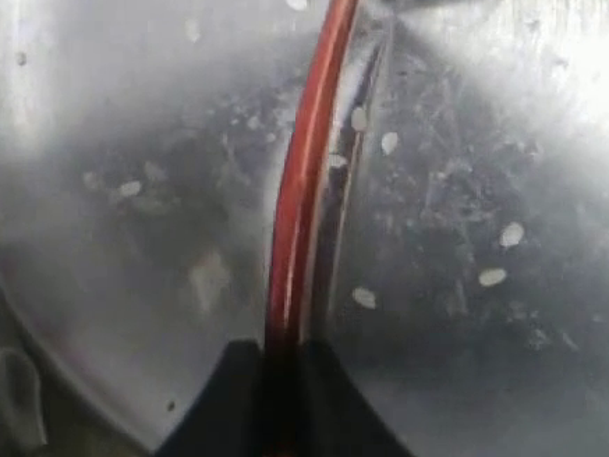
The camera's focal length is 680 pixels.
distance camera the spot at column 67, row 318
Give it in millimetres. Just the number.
138
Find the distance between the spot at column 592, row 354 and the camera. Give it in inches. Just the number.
5.0
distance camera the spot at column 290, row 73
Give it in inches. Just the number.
5.6
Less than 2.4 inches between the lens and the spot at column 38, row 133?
No
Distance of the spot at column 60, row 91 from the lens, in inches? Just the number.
5.6
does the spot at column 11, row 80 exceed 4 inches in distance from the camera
Yes
